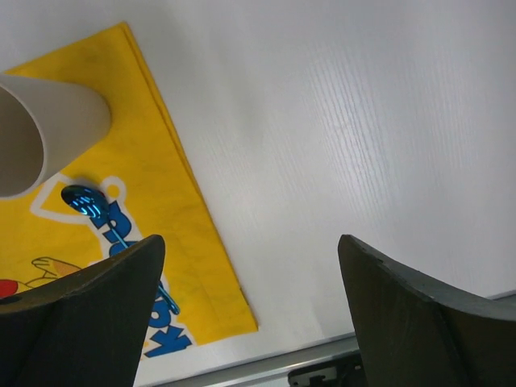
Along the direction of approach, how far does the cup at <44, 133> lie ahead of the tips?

8.5 cm

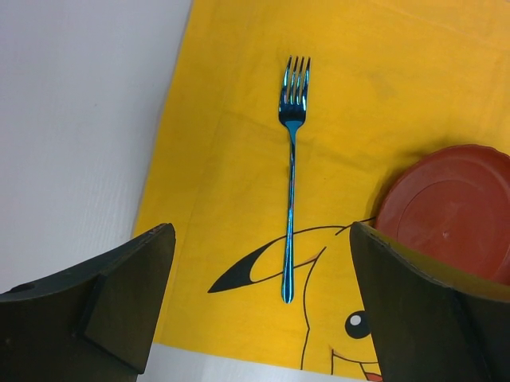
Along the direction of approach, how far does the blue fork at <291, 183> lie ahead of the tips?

10.1 cm

